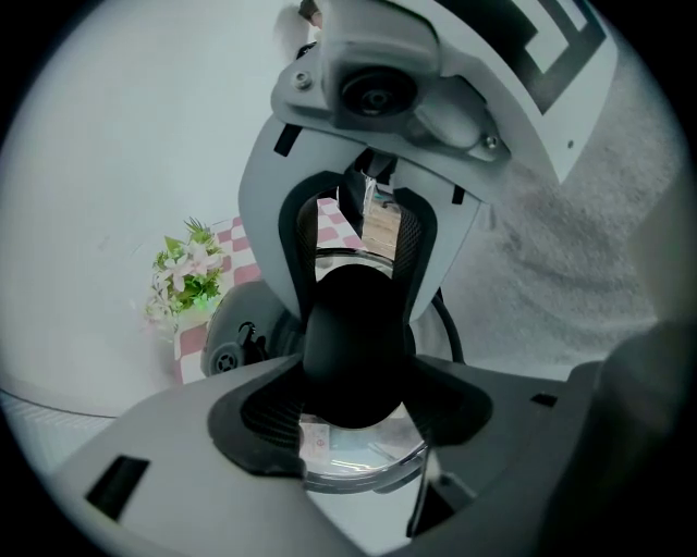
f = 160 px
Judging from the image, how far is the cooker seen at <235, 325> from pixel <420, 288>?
141 mm
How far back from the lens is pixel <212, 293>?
254 mm
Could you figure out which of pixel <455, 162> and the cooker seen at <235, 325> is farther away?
the cooker seen at <235, 325>
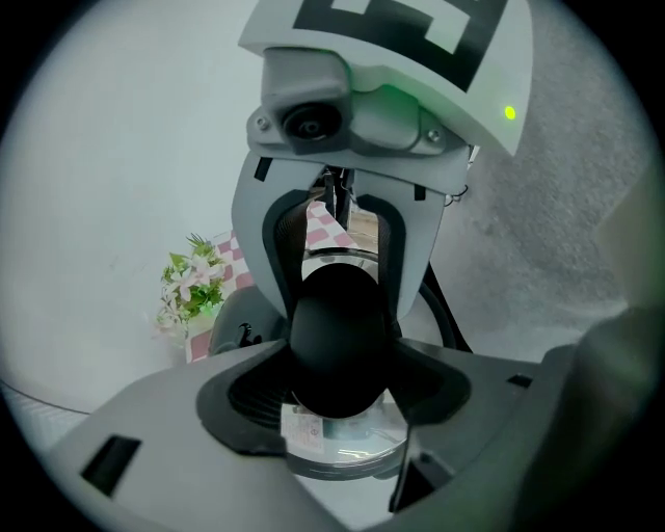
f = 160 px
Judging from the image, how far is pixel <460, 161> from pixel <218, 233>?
783 mm
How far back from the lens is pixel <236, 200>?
87 mm
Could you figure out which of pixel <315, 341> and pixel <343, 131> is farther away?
pixel <315, 341>
